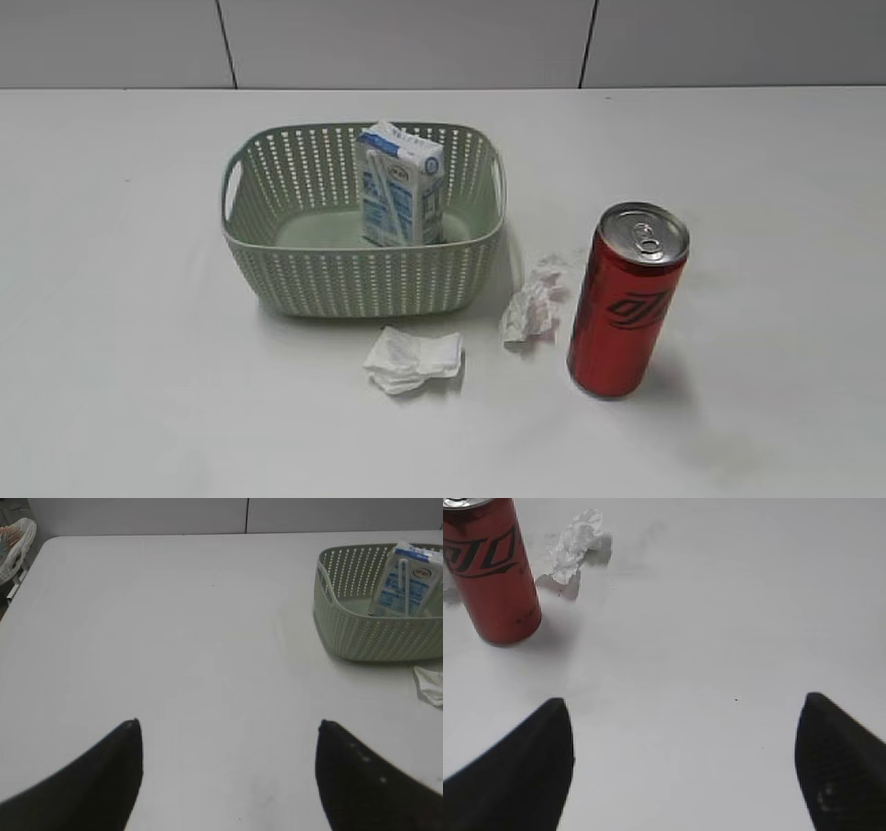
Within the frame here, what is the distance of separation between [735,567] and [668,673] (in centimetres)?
14.9

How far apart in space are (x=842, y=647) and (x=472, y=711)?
0.311 metres

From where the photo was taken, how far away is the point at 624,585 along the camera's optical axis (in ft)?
1.410

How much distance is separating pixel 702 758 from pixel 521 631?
179mm

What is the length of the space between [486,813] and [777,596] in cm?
39.3

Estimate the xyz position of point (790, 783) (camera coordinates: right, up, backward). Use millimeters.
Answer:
(90, -85, -324)

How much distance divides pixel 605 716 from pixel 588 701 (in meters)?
0.020

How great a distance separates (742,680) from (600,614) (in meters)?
0.140

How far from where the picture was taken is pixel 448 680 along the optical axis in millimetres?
363

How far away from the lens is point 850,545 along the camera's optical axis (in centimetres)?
48.1

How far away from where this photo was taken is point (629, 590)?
427 millimetres

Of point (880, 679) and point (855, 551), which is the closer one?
point (880, 679)

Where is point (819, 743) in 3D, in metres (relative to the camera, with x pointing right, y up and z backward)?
(0.036, -0.018, -0.105)

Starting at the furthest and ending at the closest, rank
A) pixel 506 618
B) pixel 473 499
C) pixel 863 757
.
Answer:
pixel 506 618 > pixel 473 499 > pixel 863 757

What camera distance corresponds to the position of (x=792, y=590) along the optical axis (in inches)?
17.19

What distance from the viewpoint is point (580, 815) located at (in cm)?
30.8

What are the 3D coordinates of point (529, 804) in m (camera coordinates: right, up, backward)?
(-0.027, -0.028, -0.094)

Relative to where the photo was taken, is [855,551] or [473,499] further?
[855,551]

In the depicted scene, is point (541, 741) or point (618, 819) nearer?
point (541, 741)

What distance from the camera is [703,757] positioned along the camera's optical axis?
33.3 centimetres

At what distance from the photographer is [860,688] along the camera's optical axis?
37.3 centimetres

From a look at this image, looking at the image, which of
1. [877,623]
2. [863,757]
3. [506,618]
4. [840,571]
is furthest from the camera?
[840,571]

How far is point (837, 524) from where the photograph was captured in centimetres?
50.0
